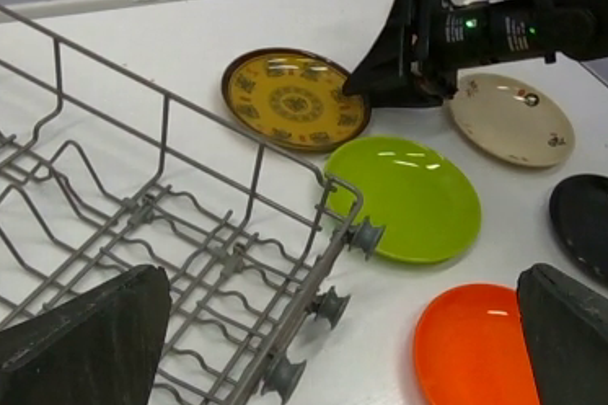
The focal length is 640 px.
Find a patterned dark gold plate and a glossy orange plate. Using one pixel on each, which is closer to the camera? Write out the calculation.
Patterned dark gold plate: pixel (282, 93), depth ≈ 64.8 cm
Glossy orange plate: pixel (473, 371), depth ≈ 48.5 cm
Comparison: 48.5 < 64.8
Answer: glossy orange plate
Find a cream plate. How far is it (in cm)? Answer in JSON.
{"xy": [506, 118], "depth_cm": 72.3}
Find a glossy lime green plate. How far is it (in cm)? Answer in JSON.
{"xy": [416, 191], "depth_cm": 60.4}
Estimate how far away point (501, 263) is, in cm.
57.5
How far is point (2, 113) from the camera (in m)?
0.535
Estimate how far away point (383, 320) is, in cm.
50.1
